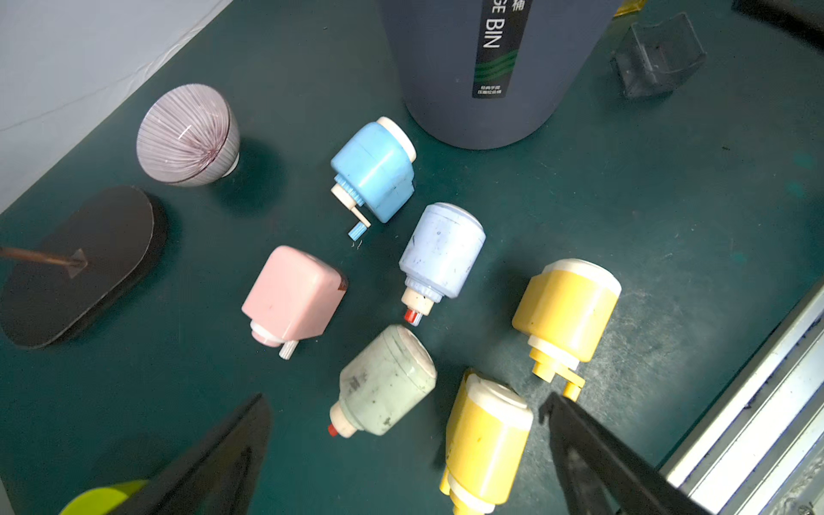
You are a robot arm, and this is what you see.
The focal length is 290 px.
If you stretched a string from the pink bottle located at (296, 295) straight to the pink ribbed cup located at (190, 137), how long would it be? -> 26.6cm
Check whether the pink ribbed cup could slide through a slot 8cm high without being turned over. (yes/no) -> yes
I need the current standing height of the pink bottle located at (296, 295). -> 7.6cm
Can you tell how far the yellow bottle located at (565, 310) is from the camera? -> 20.5cm
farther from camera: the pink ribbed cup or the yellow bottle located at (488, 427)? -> the pink ribbed cup
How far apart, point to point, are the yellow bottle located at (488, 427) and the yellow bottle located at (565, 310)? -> 9.2cm
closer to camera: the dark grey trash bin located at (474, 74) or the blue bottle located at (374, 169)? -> the dark grey trash bin
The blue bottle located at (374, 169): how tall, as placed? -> 8.3cm
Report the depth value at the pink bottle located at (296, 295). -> 24.1cm
